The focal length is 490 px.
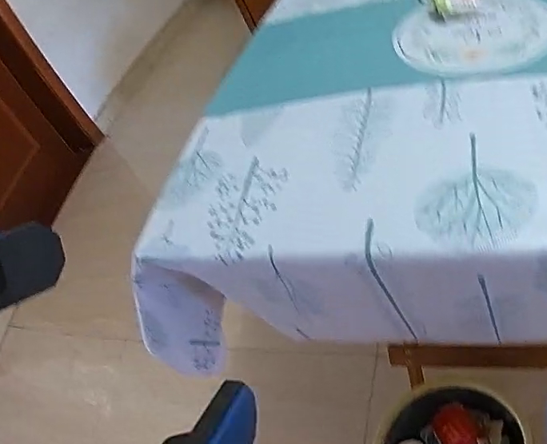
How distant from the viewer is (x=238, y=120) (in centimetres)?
58.3

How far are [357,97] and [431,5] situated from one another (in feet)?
0.68

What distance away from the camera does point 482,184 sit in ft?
1.22

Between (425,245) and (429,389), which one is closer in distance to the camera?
(425,245)

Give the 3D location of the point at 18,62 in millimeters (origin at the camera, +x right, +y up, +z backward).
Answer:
(-1230, 733, -1978)

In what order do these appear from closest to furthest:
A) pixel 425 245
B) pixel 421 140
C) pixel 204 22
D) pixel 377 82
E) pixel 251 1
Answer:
pixel 425 245 < pixel 421 140 < pixel 377 82 < pixel 251 1 < pixel 204 22

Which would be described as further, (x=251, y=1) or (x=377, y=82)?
(x=251, y=1)

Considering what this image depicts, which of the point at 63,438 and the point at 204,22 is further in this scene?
the point at 204,22

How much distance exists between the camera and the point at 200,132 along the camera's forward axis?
0.60 meters

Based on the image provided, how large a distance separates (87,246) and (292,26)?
1.39 metres

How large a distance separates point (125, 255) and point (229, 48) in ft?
3.98

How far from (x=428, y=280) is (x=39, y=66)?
2.18 m

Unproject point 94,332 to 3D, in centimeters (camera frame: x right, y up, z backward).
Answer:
(-60.0, -34.1, -150.2)

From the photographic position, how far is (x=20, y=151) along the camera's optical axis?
6.922 ft

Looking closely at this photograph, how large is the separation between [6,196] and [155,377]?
4.344ft

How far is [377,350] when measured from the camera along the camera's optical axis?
3.388ft

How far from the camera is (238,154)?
1.769 feet

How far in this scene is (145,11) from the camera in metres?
2.67

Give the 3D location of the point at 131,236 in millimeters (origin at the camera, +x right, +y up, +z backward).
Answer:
(-514, -46, -1705)

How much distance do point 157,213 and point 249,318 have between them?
0.76 meters

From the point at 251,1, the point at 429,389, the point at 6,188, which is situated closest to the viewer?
the point at 429,389

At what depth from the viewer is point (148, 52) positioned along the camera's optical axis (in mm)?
2650

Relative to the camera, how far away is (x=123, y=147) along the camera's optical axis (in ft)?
7.11
